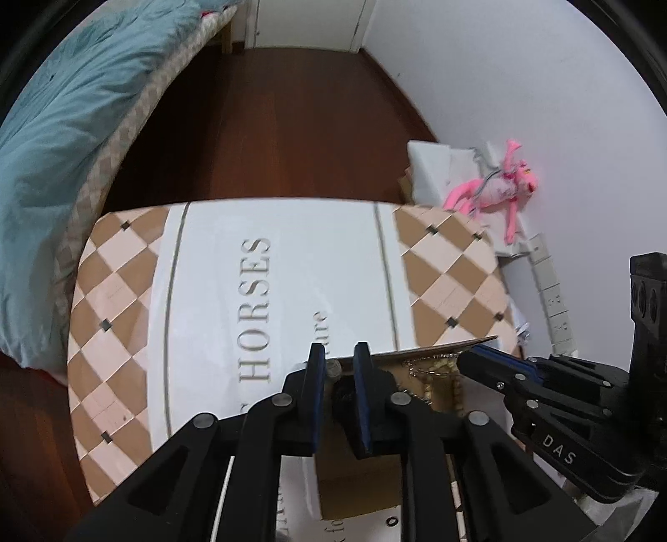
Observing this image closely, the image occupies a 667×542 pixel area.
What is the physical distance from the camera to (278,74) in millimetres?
1135

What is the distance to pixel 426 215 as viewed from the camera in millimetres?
315

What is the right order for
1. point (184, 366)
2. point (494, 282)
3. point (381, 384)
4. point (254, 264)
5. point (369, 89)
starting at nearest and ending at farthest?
point (381, 384) < point (184, 366) < point (254, 264) < point (494, 282) < point (369, 89)

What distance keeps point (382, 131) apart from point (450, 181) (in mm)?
540

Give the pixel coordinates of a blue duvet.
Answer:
(63, 125)

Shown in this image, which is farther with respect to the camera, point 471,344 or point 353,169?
point 353,169

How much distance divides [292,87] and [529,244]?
1354 mm

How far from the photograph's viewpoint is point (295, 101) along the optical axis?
1.037 metres

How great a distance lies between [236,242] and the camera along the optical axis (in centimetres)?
24.9

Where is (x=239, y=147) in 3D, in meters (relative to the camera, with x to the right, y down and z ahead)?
(-0.374, -0.535, 0.856)

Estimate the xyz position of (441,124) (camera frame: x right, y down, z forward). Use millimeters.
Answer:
(502, -745, 959)

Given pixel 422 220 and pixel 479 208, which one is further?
pixel 479 208

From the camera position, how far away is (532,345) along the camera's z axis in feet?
2.169

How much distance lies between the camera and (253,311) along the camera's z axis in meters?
0.229

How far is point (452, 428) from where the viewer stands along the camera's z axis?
6.2 cm

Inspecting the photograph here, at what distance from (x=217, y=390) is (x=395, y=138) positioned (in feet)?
4.098

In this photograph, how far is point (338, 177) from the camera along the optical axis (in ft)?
2.941

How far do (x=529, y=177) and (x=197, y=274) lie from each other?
0.837m
